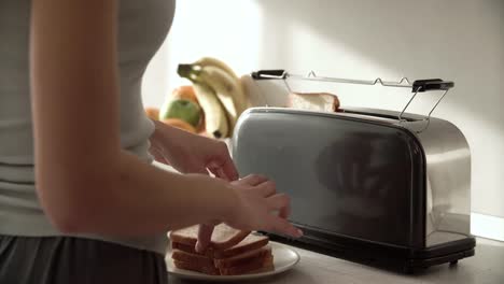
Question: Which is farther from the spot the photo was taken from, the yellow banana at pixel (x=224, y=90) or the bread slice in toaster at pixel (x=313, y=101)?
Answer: yellow banana

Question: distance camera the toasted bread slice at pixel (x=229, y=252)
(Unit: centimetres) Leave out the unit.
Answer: 192.5

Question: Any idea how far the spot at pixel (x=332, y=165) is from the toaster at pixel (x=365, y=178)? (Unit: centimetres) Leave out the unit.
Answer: 6.5

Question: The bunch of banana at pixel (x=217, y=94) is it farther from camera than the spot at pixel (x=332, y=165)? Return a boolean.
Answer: True

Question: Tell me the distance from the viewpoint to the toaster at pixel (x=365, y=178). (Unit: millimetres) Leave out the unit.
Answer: 1970

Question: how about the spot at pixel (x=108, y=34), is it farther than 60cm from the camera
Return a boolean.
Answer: True

